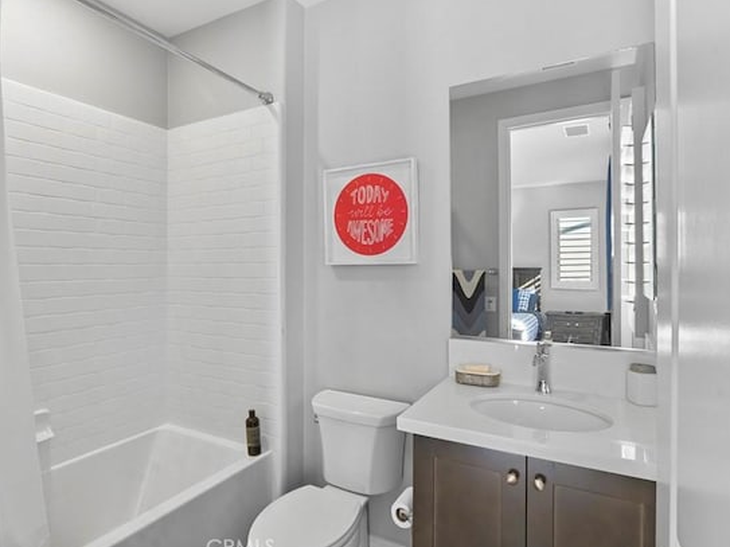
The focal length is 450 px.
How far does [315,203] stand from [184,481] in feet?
5.05

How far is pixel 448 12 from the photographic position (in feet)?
6.13

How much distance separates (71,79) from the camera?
6.61 feet

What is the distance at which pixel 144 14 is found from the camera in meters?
2.19

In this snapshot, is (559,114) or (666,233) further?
(559,114)

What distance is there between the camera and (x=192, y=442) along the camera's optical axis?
2297mm

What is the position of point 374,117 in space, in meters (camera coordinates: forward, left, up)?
(2.03, -0.04, 0.70)

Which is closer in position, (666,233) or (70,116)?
(666,233)

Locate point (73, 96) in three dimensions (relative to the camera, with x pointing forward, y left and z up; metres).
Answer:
(2.02, 1.35, 0.82)

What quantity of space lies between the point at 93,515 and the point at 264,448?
2.71 ft

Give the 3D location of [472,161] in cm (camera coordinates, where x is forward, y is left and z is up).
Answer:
(187, -44, 46)

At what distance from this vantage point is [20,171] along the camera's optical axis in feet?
5.94

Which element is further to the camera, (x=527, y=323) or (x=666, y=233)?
(x=527, y=323)

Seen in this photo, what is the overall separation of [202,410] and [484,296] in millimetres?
1561

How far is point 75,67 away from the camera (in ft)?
6.67

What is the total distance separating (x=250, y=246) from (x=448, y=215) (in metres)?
0.95

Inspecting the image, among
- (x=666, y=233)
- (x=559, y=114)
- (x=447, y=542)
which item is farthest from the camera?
(x=559, y=114)

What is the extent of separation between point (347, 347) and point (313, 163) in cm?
90

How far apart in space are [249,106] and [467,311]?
143cm

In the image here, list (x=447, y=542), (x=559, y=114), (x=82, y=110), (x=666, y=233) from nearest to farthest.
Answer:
(x=666, y=233) → (x=447, y=542) → (x=559, y=114) → (x=82, y=110)

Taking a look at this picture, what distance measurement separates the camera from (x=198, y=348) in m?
2.36

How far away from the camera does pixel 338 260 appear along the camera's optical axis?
2.10 metres

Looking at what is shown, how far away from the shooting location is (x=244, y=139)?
2.22 meters
